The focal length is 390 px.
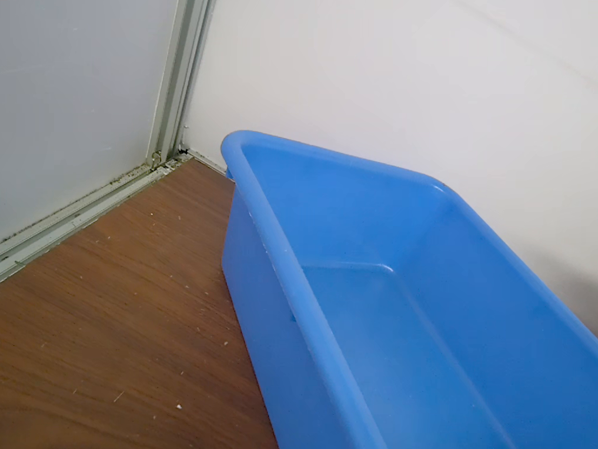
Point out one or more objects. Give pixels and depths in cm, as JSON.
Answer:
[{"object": "storage box", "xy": [590, 357], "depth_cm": 34.1}]

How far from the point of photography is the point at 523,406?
374 millimetres

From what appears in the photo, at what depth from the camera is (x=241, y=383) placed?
318 millimetres

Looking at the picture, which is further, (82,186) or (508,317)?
(82,186)

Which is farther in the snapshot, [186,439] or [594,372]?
[594,372]

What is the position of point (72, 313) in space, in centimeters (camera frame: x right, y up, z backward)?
(-17.6, -6.6, -30.4)

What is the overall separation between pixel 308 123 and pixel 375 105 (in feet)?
0.294

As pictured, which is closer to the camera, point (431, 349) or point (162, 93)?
point (431, 349)

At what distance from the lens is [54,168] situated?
1.305 feet

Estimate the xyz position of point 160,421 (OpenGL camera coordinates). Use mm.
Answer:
(-97, -129, -269)

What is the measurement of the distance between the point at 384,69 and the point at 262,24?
0.523 ft

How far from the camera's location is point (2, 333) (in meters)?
0.272

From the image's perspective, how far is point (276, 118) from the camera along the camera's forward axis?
21.43 inches

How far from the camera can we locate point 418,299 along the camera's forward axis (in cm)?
49.5

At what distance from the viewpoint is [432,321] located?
47.4 cm

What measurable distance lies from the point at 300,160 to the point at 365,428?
10.80 inches

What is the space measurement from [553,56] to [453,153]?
0.131 m

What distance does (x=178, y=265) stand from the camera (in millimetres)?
392
